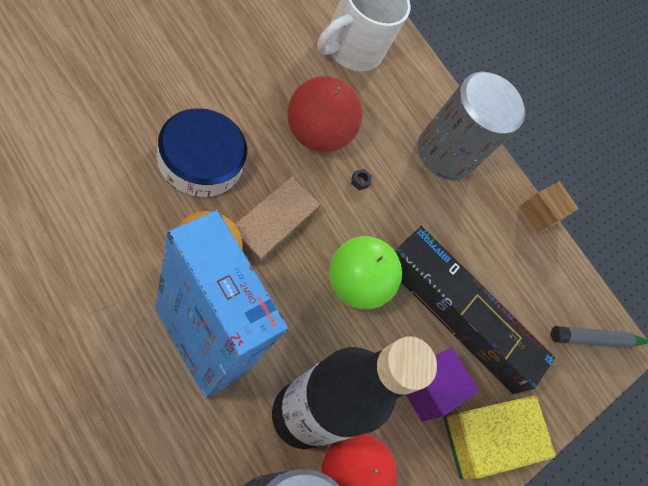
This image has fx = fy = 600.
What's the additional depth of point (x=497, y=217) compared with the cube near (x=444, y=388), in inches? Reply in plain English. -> 6.0 in more distance.
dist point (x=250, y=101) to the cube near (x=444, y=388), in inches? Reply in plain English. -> Somewhere around 14.1 in.
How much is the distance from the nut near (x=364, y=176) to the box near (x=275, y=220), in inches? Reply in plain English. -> That's roughly 5.0 in.
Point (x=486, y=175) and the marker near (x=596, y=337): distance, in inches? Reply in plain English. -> Roughly 8.6 in.
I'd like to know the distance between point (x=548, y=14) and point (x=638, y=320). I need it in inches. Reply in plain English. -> roughly 44.8 in
